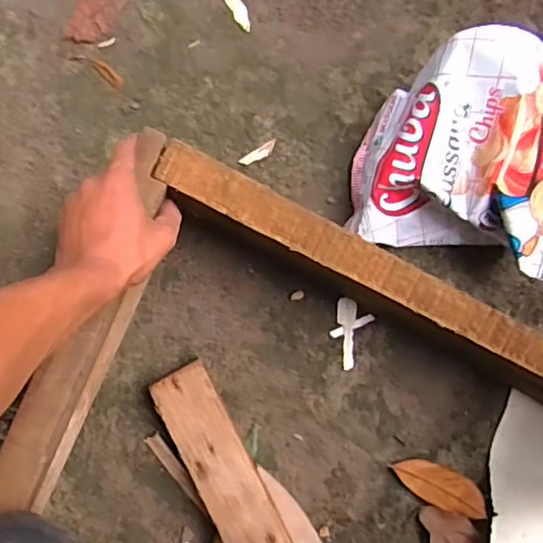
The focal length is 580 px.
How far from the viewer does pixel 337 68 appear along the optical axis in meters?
0.63

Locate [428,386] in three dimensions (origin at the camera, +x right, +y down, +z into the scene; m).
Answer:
(0.163, 0.123, 0.632)

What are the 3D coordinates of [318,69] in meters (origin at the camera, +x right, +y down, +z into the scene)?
(0.045, -0.205, 0.631)

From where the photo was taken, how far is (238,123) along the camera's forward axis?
608 millimetres

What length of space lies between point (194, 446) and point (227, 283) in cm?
17.0

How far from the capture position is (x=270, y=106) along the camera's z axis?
2.026ft

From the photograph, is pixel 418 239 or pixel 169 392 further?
pixel 418 239

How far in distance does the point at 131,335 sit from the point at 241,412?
0.14 meters

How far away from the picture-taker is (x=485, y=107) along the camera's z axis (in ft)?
1.76

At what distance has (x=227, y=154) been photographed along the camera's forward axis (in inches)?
23.86

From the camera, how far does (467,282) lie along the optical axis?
63.6cm

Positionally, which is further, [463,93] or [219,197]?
[463,93]

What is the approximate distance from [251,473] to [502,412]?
0.908ft

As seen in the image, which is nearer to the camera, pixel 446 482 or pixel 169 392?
pixel 169 392

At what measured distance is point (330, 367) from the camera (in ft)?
2.00

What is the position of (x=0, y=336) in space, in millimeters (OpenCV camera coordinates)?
(-140, 34, 286)

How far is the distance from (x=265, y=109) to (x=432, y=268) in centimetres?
23.8

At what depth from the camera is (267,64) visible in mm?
624

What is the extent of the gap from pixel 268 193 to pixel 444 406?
311 millimetres

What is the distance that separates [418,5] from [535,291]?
32.0 centimetres

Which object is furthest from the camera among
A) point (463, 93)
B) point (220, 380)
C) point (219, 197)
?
point (220, 380)

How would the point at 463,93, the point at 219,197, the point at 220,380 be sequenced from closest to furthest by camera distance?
the point at 219,197 < the point at 463,93 < the point at 220,380

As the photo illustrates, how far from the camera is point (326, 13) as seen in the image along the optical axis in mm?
638
